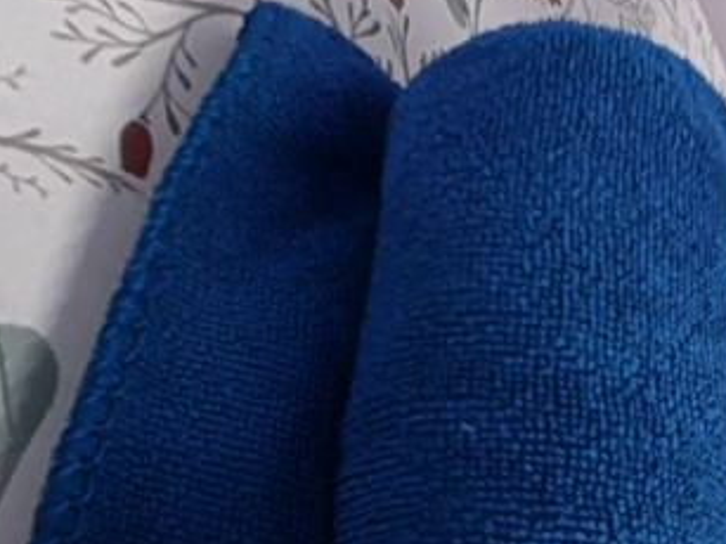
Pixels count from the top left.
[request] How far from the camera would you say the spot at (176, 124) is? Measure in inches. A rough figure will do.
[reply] 5
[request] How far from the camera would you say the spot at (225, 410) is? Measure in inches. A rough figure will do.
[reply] 4
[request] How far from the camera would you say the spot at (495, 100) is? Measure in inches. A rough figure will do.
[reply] 4
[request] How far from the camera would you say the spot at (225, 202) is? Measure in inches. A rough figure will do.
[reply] 4
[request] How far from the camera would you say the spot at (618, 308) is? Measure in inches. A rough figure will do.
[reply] 3
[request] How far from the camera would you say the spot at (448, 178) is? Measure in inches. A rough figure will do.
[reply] 4
